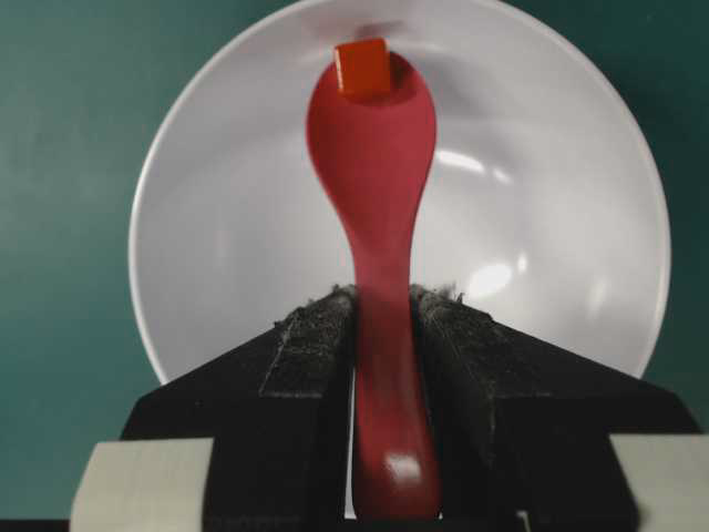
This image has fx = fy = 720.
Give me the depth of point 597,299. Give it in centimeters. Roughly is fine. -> The depth is 21 cm.
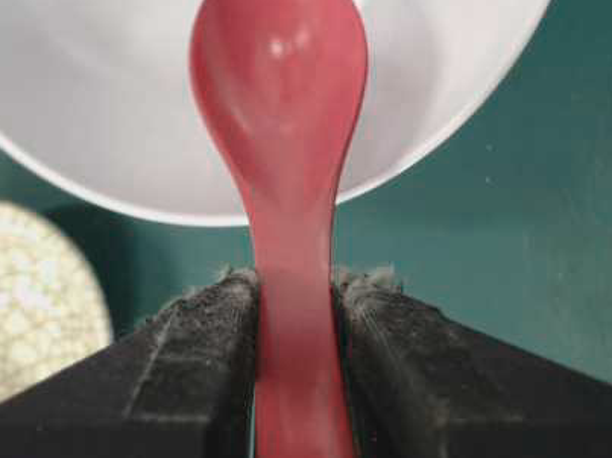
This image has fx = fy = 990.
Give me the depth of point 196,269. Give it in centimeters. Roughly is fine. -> The depth is 29 cm.
